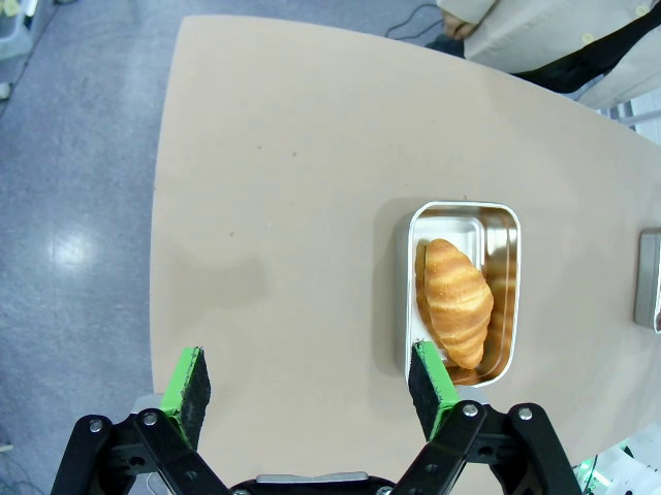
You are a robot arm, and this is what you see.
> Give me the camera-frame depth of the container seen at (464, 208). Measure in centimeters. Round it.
37 centimeters
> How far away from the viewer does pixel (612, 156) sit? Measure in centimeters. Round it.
45 centimeters
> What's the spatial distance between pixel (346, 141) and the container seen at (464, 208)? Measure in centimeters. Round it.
14 centimeters
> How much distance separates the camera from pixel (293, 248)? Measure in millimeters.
354 millimeters
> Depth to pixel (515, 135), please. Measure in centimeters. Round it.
40 centimeters
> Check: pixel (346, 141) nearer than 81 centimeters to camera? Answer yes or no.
yes
